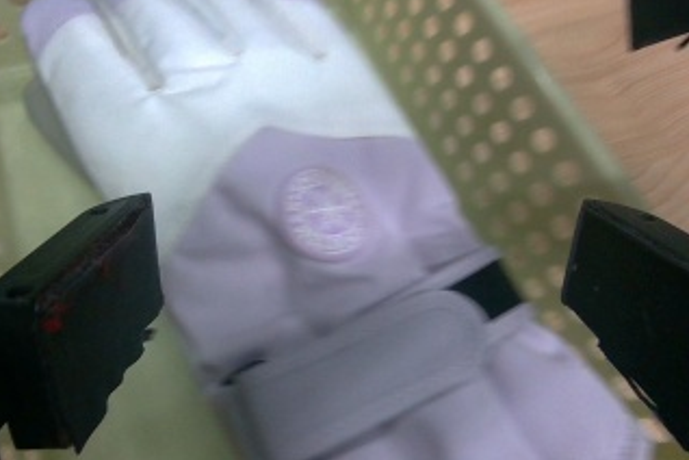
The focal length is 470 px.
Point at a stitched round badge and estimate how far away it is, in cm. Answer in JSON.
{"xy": [326, 211], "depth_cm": 13.8}
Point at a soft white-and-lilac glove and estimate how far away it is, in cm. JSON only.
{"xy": [293, 205], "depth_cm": 13.5}
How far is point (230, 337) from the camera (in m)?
0.136
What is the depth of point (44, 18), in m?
0.167
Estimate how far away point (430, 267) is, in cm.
14.5
